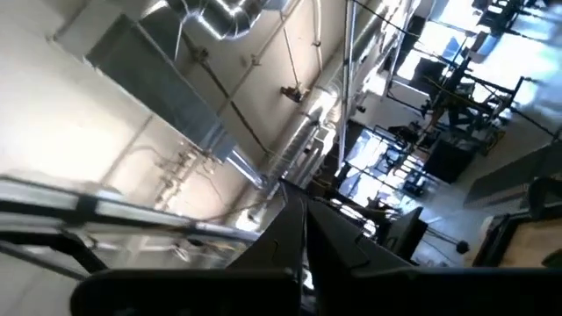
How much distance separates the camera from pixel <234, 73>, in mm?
About 3263 mm.
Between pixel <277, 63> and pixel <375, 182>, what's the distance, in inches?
Estimated: 116.9 in.
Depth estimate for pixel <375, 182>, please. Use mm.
About 5406 mm from the camera.
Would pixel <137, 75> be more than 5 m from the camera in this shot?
Nope
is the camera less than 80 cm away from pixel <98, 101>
Nope
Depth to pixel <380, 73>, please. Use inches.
Maybe 215.1 in.
